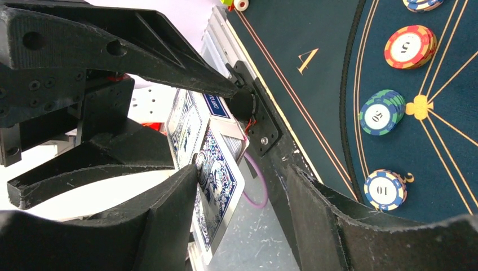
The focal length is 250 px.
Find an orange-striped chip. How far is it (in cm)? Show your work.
Location: (407, 46)
Opposite edges: (394, 33), (421, 60)
Apparent size = √((421 - 394)² + (60 - 33)²) = 38 px
Actual size ≈ 3.9 cm
Distance from the camera = focal length × actual size / apparent size = 250 × 3.9 / 38 = 25.7 cm
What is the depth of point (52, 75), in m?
0.12
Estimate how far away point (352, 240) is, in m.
0.06
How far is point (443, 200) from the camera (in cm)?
22.5
